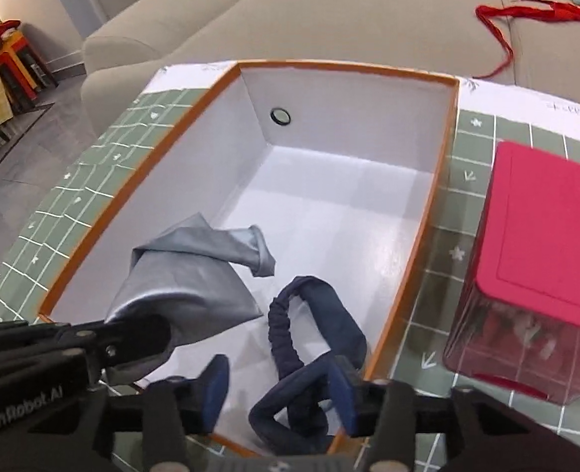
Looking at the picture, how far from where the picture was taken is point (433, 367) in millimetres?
246

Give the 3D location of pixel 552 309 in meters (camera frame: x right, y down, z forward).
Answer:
(0.123, 0.030, 0.140)

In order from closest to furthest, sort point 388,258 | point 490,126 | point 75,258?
1. point 75,258
2. point 388,258
3. point 490,126

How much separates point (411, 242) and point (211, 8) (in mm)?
909

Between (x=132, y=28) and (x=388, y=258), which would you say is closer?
(x=388, y=258)

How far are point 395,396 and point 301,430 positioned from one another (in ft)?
0.516

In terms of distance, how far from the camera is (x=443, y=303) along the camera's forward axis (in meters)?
0.273

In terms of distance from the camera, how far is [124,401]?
7.8cm

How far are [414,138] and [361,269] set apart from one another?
133mm

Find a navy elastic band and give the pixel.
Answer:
(311, 324)

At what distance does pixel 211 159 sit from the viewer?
0.346 m

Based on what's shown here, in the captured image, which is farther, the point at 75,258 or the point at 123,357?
the point at 75,258

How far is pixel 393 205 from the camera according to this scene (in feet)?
1.111

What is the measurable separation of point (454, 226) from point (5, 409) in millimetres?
334

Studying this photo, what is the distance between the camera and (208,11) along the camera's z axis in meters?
0.874

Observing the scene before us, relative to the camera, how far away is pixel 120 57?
808 mm

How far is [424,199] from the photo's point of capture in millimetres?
335

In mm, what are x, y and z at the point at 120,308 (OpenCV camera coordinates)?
(-74, 30, 148)
